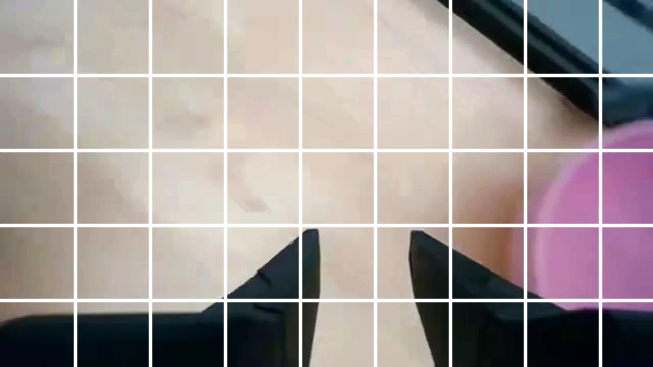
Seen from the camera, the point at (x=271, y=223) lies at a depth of 22.3 cm.
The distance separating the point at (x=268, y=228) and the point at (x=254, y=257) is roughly 2.1 cm.
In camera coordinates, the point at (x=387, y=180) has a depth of 22.9 cm.
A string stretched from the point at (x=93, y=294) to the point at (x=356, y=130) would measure 20.5 cm.
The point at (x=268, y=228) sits 22.2 cm from the camera.
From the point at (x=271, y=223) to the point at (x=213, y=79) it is 11.2 cm.
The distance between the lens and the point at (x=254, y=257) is 21.9 cm.
